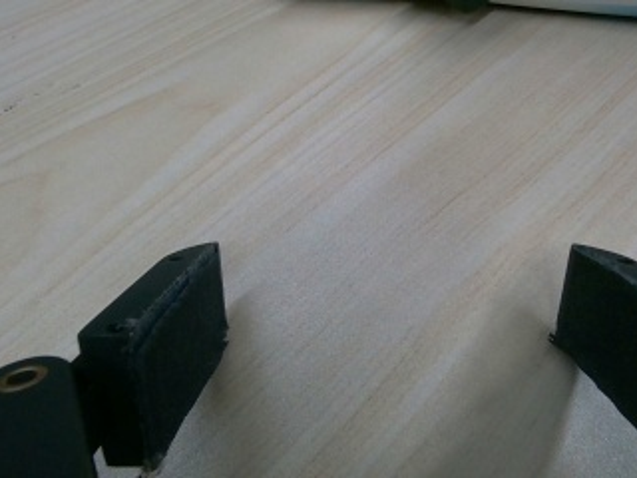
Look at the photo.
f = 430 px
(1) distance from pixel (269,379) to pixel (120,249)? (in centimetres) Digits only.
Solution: 5.4
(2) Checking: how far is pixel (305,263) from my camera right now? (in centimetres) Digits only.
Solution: 11.3
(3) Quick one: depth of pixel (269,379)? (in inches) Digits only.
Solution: 3.9
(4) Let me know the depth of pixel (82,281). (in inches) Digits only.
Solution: 4.5
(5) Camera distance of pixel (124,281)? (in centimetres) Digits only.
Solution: 11.4
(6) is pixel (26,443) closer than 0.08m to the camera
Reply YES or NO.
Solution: YES
